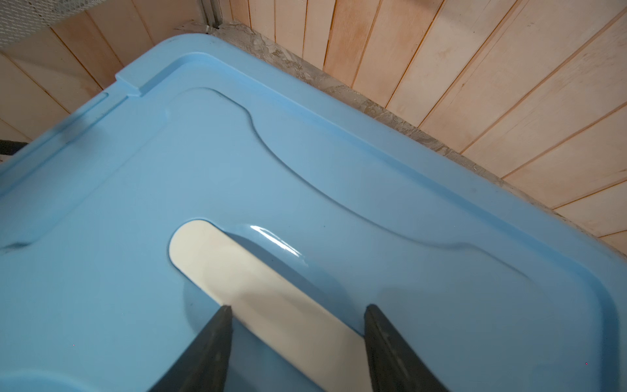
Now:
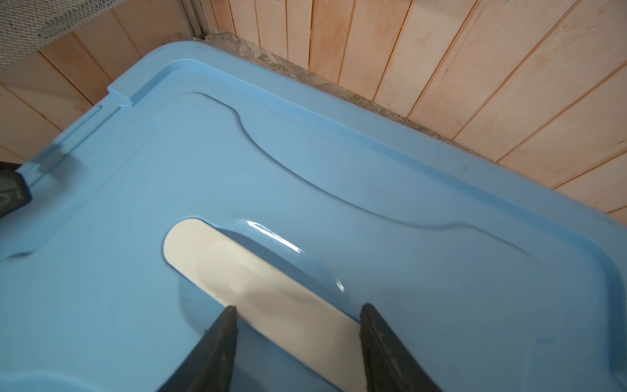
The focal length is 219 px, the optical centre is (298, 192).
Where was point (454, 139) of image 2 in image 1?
[462, 153]
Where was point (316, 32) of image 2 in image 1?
[335, 34]
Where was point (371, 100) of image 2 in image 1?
[384, 107]
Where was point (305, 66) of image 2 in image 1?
[319, 66]
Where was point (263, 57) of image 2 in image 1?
[277, 53]
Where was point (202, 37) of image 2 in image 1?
[215, 26]
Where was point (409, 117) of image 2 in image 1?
[419, 127]
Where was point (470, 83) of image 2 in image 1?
[485, 100]
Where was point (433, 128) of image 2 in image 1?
[442, 140]
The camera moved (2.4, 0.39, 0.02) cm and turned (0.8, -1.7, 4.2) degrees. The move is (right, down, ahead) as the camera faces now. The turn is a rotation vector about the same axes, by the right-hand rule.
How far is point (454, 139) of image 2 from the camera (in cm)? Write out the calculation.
In image 1: (462, 153)
Lens distortion: small
Corrected for the turn = (462, 153) rotated by (-0.8, 1.7, -4.2) degrees = (469, 143)
Parallax in x = 469 - 454 = 15 px
Pixels from centre = 469 - 298 = 171 px
Depth = (focal length · move right - pixels from centre · move ahead) / parallax = (219 · 2.4 - 171 · 0.02) / 15 = (525.6 - 3.42) / 15 = 522.18 / 15 = 34.8 cm
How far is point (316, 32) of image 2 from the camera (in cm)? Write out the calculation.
In image 1: (335, 34)
Lens distortion: small, but non-square pixels can throw off triangulation
Estimated depth ≈ 36.4 cm
